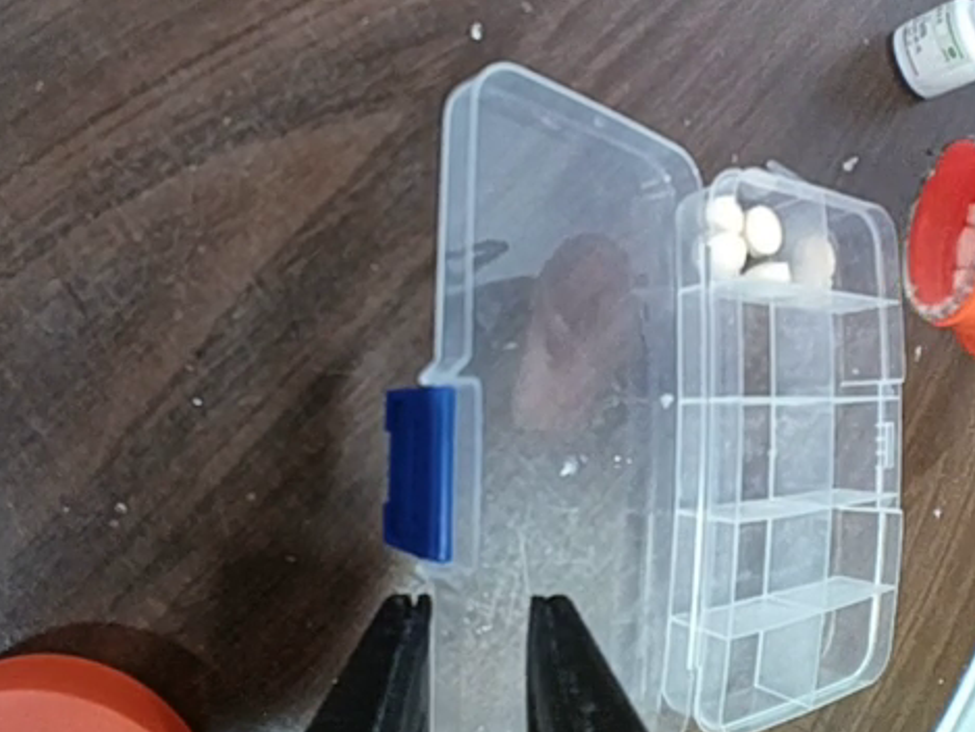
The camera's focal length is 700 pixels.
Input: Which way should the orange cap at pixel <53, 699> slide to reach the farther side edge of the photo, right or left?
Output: right
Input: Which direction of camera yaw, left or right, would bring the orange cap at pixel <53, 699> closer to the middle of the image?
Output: left
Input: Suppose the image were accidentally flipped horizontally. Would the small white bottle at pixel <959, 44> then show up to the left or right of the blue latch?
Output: left
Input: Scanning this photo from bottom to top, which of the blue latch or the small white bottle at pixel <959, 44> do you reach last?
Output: the small white bottle
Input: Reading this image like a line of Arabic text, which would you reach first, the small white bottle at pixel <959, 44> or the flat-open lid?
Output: the small white bottle
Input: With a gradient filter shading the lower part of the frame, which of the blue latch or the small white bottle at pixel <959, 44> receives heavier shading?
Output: the blue latch
